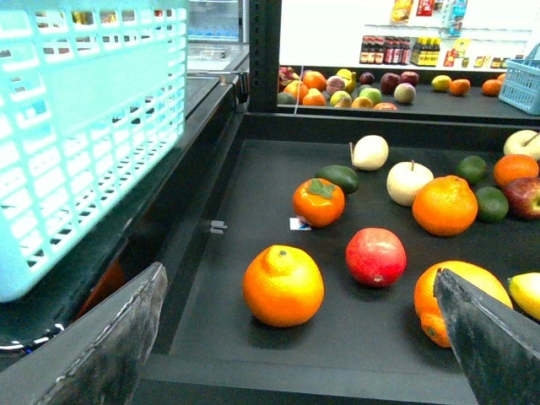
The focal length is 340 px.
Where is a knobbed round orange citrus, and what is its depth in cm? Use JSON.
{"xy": [283, 286], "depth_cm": 39.1}
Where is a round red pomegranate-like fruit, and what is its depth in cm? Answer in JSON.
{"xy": [377, 256], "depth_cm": 45.8}
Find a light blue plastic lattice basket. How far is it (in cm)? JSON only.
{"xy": [85, 126], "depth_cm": 24.5}
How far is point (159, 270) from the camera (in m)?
0.095
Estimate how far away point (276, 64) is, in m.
0.866
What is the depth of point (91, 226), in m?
0.268
